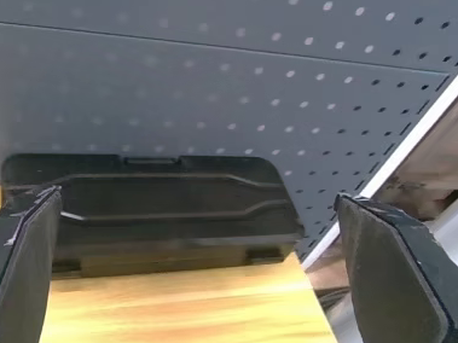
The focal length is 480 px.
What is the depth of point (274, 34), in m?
0.301
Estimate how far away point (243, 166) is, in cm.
37.5
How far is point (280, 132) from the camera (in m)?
0.371
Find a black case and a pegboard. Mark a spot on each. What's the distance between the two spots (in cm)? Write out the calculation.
Black case: pixel (139, 215), depth ~ 31.3 cm
Pegboard: pixel (287, 28), depth ~ 29.9 cm
Gap across the image ~ 15.1 cm
Depth gap = 31.3 - 29.9 = 1.4 cm
Total distance = sqrt(gap across the image**2 + depth gap**2) = sqrt(15.1**2 + 1.4**2) = 15.2 cm
